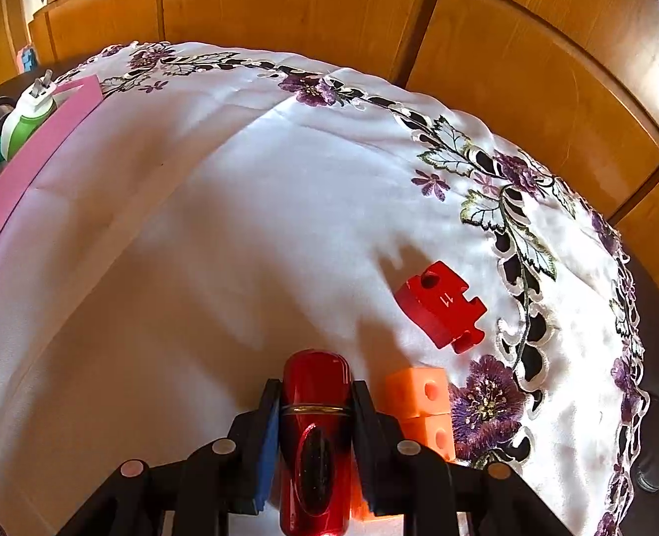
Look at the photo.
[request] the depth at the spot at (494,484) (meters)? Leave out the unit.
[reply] 0.056
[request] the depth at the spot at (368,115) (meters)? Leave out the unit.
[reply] 0.238
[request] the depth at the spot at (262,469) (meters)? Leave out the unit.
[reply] 0.067
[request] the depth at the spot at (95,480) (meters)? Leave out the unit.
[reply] 0.074
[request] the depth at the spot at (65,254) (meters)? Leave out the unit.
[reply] 0.122
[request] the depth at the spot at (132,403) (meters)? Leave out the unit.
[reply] 0.098
